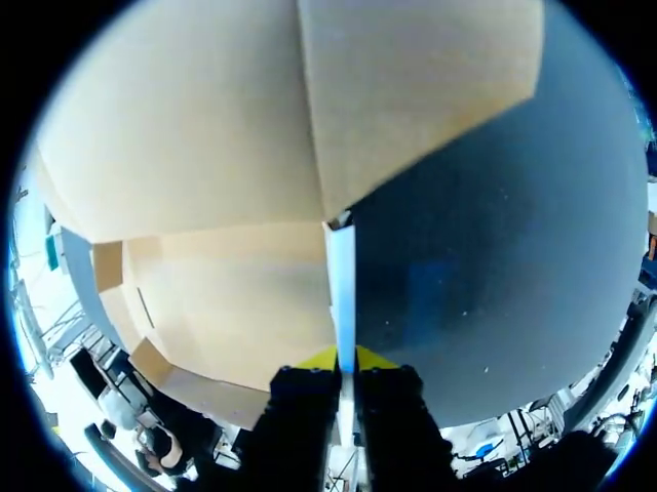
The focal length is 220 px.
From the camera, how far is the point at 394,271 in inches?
3.98

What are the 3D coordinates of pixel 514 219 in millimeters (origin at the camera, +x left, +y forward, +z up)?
(-90, 85, 23)

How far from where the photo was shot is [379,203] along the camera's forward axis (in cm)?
9.1

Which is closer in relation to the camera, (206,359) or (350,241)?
(350,241)

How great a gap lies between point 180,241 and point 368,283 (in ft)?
0.392

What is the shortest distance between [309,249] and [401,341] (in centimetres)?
7.3

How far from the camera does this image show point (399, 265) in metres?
0.100

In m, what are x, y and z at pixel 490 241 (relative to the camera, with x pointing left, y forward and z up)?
(-0.074, 0.090, 0.011)

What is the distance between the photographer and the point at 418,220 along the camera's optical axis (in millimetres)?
92

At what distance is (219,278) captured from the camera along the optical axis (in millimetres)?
112

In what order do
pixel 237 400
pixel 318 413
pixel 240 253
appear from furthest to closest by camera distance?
pixel 237 400 → pixel 240 253 → pixel 318 413

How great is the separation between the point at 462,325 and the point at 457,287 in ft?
0.087

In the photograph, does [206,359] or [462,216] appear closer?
[462,216]

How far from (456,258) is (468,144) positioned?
0.057 metres

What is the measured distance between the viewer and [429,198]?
3.45 inches

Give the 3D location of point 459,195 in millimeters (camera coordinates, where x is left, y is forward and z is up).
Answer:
(-53, 85, 32)

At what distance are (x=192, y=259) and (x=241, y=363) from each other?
3.22 inches

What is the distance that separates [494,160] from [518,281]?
7.0 cm

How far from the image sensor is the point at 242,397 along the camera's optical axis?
13.6cm

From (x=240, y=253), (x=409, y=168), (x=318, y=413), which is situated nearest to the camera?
(x=318, y=413)

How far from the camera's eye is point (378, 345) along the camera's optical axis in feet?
0.383

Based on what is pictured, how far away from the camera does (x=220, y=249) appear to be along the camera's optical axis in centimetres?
10.6

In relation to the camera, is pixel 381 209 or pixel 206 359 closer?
pixel 381 209
